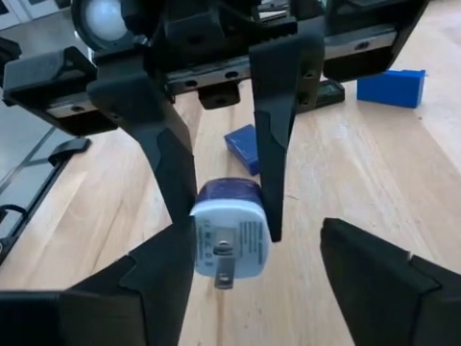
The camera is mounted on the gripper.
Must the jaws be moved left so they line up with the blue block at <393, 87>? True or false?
false
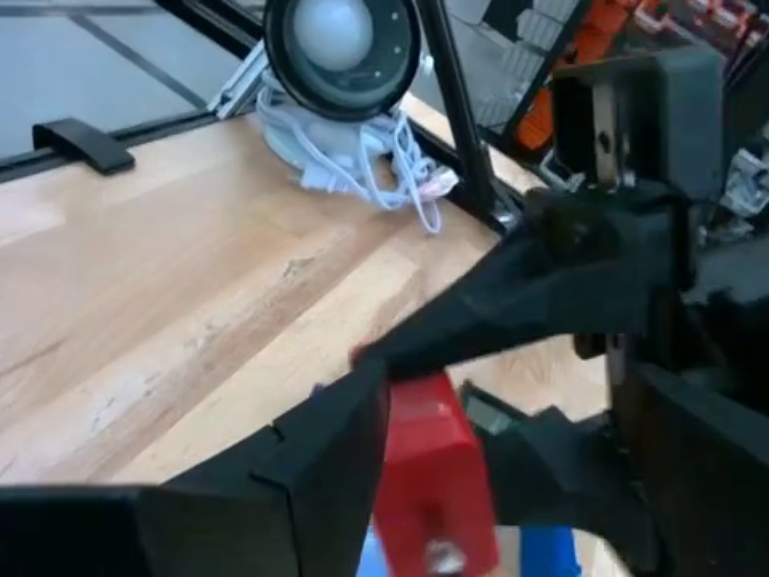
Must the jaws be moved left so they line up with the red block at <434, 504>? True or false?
true
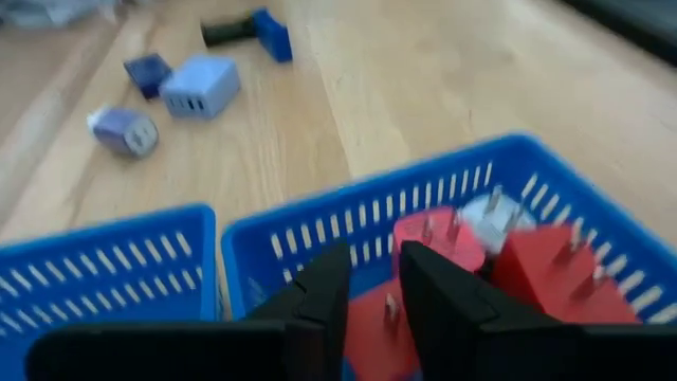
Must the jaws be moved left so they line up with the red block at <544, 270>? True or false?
false
